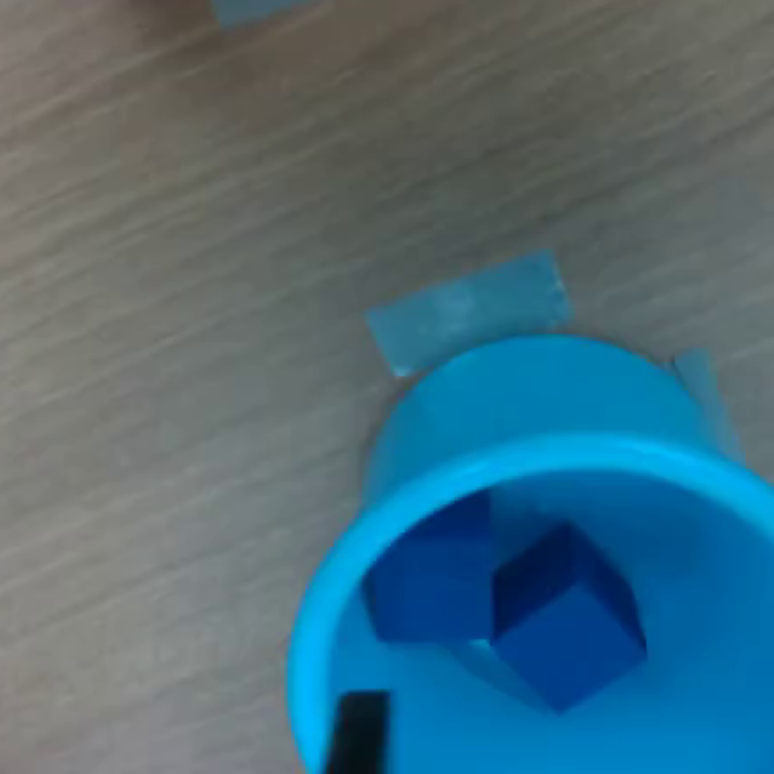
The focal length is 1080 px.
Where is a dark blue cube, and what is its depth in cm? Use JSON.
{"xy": [565, 615], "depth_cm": 23.5}
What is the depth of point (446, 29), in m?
0.221
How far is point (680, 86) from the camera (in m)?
0.226
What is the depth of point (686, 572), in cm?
25.2
